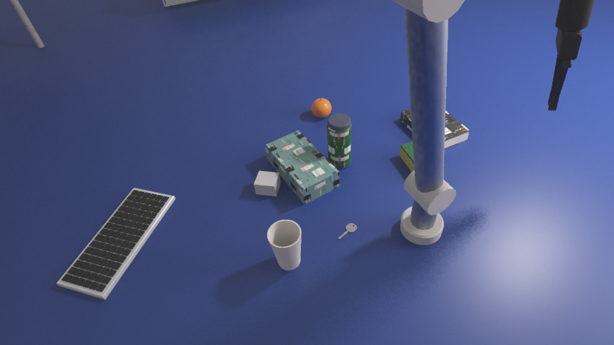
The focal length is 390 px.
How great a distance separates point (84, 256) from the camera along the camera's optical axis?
931 millimetres

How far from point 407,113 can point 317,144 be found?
0.954 ft

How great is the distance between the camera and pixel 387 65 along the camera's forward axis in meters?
1.460

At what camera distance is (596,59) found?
1.391 meters

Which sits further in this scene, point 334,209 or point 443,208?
point 334,209

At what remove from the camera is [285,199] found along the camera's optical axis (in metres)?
1.033

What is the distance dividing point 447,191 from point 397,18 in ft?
3.853

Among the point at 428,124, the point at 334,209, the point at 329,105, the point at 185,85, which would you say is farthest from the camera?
the point at 185,85

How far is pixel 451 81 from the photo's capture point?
4.449 ft

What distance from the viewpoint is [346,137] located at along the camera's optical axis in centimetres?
101.6

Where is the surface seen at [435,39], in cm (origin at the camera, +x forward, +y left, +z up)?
(53.0, -17.3, 18.0)

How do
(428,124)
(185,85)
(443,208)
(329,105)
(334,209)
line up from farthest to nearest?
(185,85) → (329,105) → (334,209) → (443,208) → (428,124)

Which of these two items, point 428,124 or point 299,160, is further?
point 299,160

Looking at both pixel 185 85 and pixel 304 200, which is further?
pixel 185 85

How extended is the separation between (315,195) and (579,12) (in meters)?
0.658

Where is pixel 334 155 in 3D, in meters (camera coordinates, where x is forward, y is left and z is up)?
(1.060, -0.073, 0.047)

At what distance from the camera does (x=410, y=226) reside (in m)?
0.902

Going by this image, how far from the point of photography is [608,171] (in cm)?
102.3

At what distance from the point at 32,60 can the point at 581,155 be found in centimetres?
206.8

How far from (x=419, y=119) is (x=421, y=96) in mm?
52

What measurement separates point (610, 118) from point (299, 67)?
101.4 centimetres

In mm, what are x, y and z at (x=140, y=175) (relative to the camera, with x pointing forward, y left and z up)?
(1137, 481, -9)

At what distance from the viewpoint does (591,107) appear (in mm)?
1207
